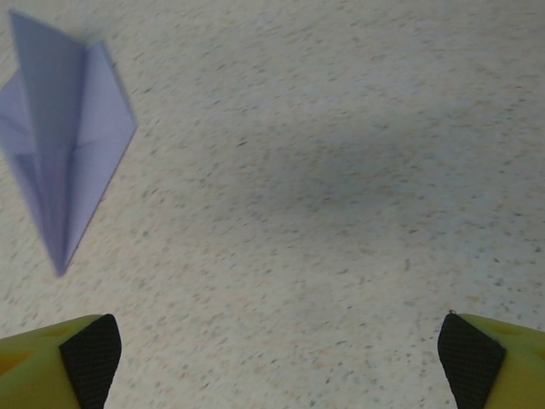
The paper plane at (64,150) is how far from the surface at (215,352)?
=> Straight line: 7.8 inches.
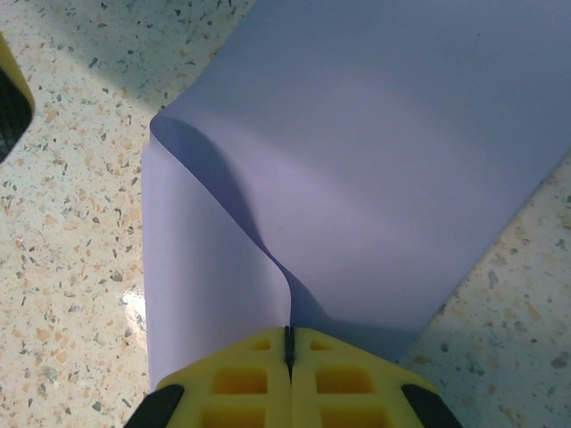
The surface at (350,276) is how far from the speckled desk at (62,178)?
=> Straight line: 4.0 inches.
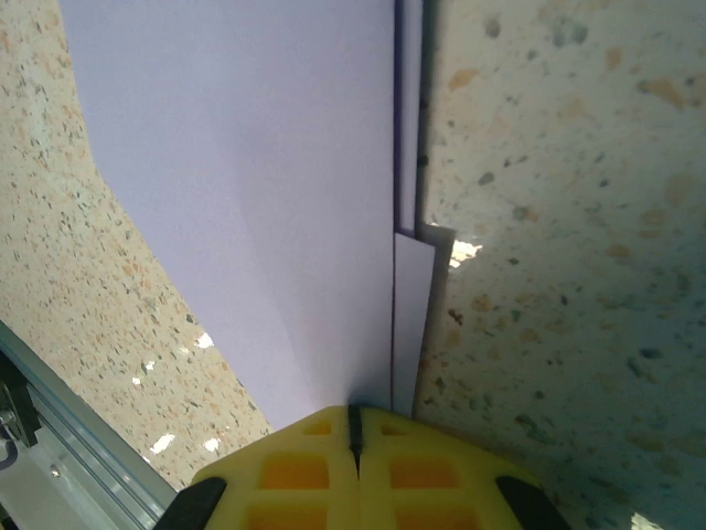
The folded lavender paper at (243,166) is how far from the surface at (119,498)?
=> Straight line: 9.5 inches.
